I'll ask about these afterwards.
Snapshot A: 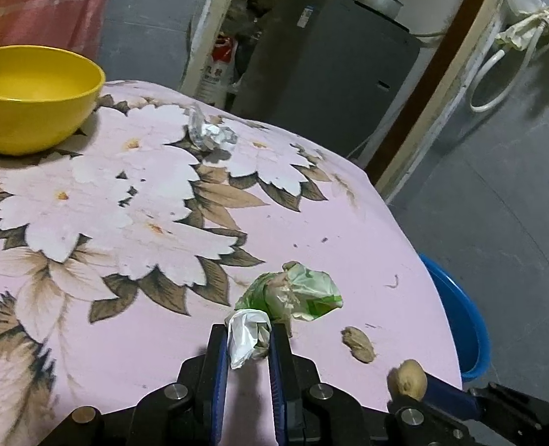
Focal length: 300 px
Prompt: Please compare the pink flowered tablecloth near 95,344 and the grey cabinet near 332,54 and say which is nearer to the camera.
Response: The pink flowered tablecloth.

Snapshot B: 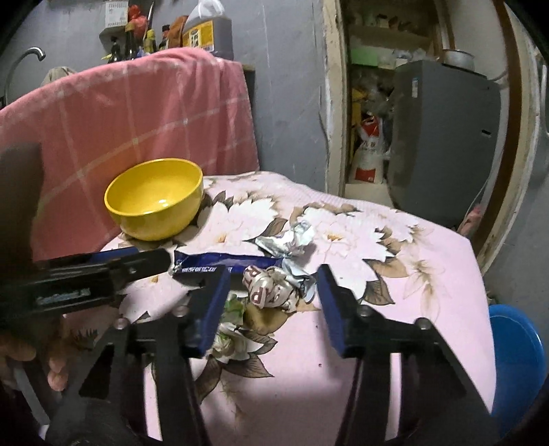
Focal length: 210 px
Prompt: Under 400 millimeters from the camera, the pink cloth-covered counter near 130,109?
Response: Yes.

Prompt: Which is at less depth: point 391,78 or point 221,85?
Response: Point 221,85.

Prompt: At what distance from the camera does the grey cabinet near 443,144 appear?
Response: 661 millimeters.

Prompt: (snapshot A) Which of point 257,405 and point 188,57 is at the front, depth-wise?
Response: Point 257,405.

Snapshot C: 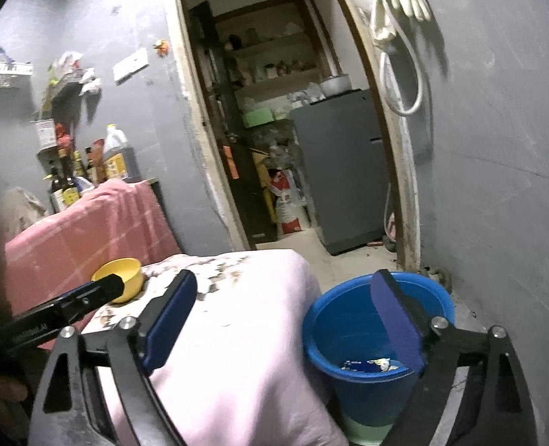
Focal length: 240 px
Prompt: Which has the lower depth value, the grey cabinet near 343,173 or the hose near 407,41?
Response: The hose.

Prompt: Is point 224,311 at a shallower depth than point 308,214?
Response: Yes.

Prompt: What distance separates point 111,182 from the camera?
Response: 608 millimeters.

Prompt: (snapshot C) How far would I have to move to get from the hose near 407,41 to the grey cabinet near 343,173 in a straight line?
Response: 751 millimeters.

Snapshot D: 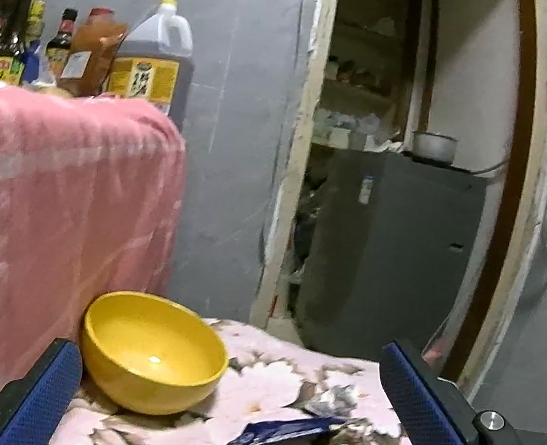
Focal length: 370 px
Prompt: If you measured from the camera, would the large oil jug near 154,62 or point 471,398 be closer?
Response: The large oil jug near 154,62.

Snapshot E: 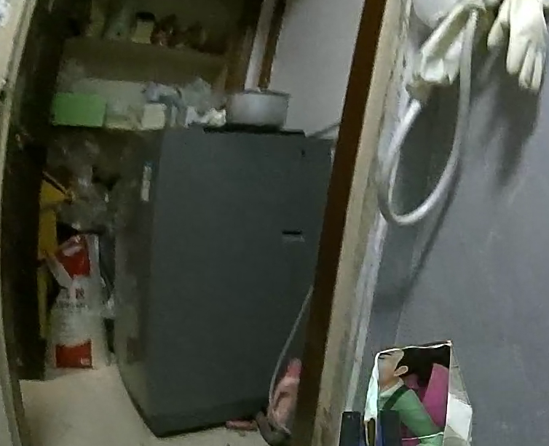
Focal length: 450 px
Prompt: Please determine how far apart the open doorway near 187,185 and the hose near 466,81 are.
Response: 672 millimeters.

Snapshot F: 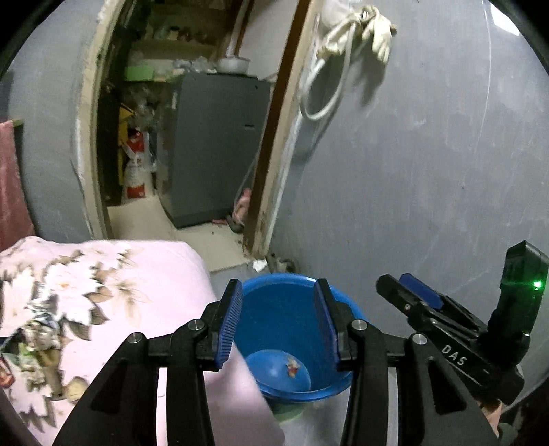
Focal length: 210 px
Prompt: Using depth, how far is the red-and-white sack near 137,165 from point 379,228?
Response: 1491 millimeters.

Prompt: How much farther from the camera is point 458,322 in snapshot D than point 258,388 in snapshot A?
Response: 1099 millimeters.

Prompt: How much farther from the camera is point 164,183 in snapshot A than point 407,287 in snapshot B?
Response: 86 millimeters.

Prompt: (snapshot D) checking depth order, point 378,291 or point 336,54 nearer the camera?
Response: Point 378,291.

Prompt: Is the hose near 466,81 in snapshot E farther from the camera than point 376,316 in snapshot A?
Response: Yes.

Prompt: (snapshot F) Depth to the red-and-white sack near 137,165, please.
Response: 1187 millimeters.

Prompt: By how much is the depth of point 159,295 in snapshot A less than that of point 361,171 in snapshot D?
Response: 1154 millimeters.

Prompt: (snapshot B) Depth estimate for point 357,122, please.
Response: 1255 millimeters.

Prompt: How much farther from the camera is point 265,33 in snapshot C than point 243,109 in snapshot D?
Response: 930 millimeters.

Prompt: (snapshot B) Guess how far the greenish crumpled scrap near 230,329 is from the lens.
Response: 133 millimeters.

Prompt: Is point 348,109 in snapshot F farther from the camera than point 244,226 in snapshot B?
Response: Yes.

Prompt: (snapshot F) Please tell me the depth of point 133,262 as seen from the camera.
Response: 233 millimeters.

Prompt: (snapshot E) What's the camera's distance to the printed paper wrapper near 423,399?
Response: 121 millimeters.

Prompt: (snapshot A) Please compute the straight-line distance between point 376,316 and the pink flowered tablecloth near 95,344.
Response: 183 millimeters.

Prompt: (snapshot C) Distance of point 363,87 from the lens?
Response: 1272 millimeters.

